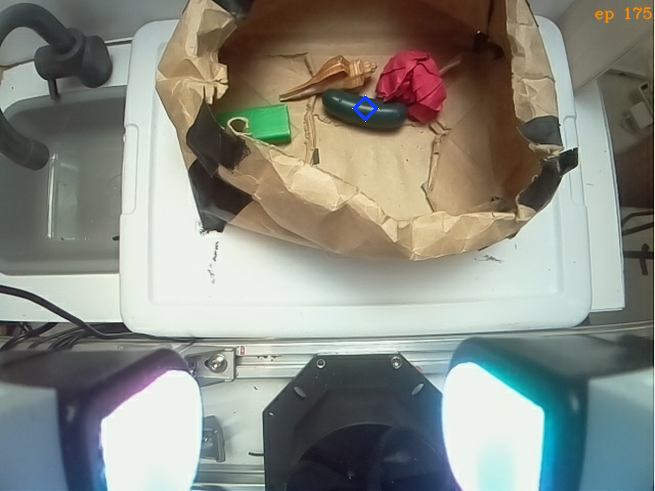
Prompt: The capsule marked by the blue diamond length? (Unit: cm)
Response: 7.2 centimetres.

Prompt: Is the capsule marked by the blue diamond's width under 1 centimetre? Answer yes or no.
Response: No.

